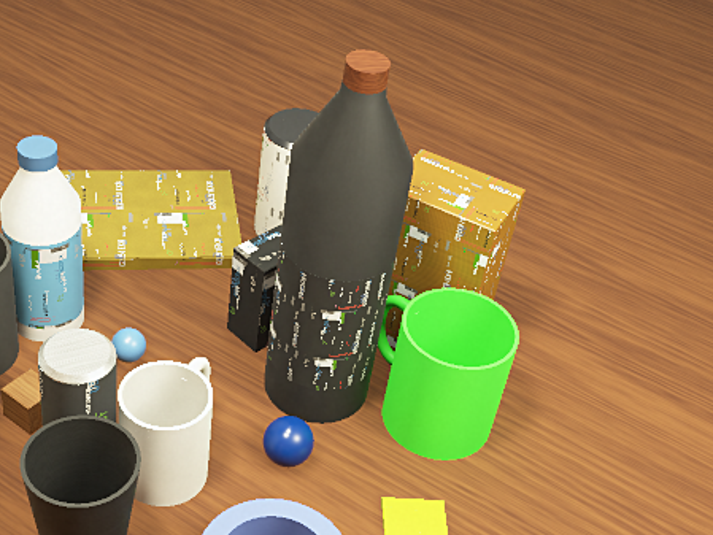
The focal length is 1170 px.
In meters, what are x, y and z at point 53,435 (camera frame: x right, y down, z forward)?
(-0.206, 0.114, 0.784)

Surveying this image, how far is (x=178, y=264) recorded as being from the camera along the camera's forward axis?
1067mm

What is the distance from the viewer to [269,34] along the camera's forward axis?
4.639 feet

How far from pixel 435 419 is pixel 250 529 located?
0.178 metres

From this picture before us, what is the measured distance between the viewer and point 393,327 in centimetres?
101.0

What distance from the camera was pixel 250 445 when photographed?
92.3cm

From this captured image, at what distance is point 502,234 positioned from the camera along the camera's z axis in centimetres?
93.7

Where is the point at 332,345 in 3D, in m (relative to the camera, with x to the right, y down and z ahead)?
(-0.018, 0.059, 0.893)

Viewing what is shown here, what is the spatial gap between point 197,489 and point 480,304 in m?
0.267

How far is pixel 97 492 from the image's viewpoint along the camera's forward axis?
82.6 centimetres

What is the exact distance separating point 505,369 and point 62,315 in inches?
14.45

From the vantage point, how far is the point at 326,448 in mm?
931

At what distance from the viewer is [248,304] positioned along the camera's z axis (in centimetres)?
97.8

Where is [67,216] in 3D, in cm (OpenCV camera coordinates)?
(-22.6, -4.0, 90.9)

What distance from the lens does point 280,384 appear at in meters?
0.940
